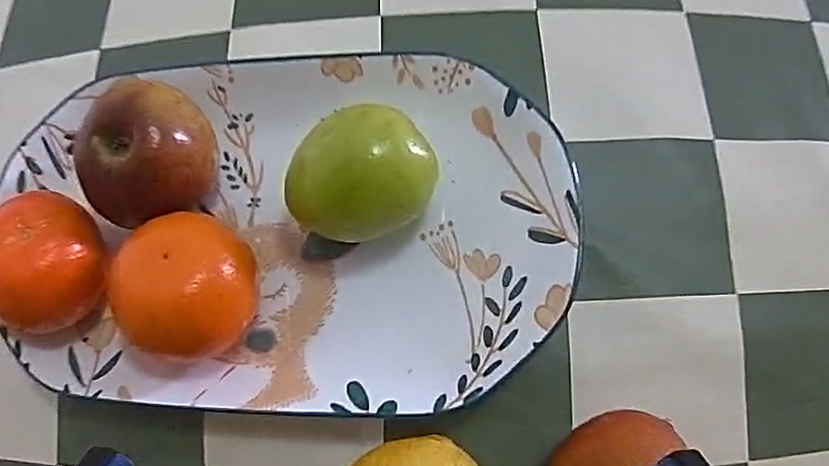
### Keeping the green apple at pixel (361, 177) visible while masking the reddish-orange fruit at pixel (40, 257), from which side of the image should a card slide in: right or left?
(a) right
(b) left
(b) left

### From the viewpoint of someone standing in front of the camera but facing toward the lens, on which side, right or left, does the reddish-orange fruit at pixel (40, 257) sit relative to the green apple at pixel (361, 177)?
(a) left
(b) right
(b) right

